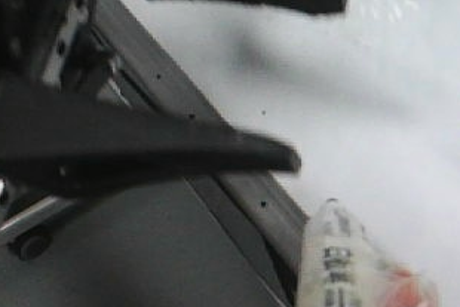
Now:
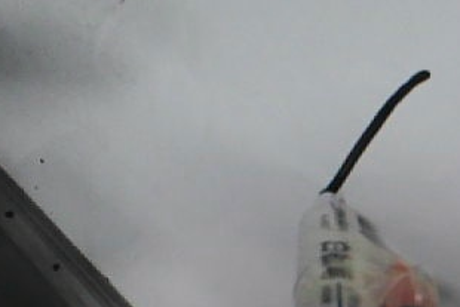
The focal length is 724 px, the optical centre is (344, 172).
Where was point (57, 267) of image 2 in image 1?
[264, 204]
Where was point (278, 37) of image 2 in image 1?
out of view
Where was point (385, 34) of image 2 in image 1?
out of view
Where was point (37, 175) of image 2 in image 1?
[256, 125]
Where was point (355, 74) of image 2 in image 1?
out of view
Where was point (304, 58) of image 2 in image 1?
out of view
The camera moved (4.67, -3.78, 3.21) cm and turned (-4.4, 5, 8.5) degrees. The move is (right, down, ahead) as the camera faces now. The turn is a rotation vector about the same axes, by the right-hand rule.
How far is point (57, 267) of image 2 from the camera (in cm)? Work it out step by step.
Match in image 1: (264, 204)
Lens distortion: small
Without the rotation = (264, 204) rotated by (4.4, -5, -8.5) degrees = (201, 165)
Disparity in x = 201 − 57 = 144 px
Pixels from centre = 201 − 344 = -143 px
Depth = (focal length × move right − pixels from centre × move ahead) / disparity = (724 × 4.67 − (-143) × 3.21) / 144 = (3381.08 − (-459.03)) / 144 = 3840.11 / 144 = 26.7 cm
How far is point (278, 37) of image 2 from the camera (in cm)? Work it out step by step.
Match in image 1: out of view, so can't triangulate
Depth by eye ≈ 20.9 cm
